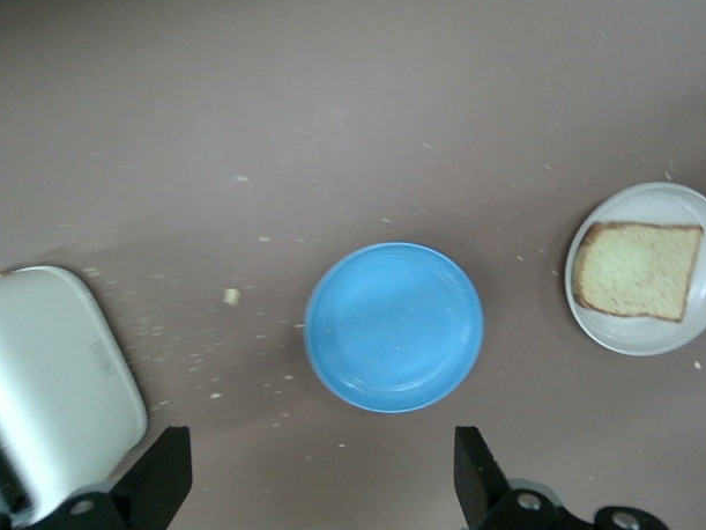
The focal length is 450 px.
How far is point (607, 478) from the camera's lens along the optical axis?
0.573 m

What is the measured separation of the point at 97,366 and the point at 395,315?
1.050 ft

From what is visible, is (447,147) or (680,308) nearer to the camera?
(447,147)

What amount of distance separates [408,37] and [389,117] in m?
0.084

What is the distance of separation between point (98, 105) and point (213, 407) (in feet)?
1.168

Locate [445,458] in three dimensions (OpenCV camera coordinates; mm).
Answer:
(115, 242, 556)

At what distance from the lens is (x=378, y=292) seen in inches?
20.08

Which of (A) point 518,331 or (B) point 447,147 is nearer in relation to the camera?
(B) point 447,147

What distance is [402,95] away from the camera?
0.481m

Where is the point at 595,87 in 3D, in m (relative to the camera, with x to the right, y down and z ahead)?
(0.267, -0.195, 0.490)

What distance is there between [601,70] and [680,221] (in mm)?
196

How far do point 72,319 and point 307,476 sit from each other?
12.72 inches

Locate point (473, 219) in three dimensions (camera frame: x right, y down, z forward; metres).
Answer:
(0.136, -0.052, 0.508)

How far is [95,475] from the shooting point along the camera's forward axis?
407 mm

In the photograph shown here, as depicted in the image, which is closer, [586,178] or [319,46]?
[319,46]

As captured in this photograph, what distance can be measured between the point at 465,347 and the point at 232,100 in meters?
0.375

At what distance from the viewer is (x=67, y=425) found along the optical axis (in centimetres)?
38.7

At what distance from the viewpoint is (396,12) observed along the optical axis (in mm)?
466

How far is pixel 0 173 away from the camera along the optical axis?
1.545 ft

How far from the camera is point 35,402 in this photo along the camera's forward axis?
0.366 m

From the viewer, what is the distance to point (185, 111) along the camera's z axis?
1.545 feet
